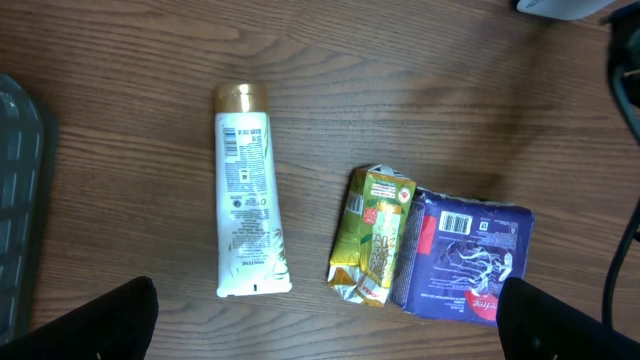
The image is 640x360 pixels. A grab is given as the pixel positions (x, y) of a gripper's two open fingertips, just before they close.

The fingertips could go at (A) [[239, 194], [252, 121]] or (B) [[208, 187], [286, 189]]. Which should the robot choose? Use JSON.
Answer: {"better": "B", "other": "too_narrow"}

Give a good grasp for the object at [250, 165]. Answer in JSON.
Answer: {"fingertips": [[208, 195], [288, 194]]}

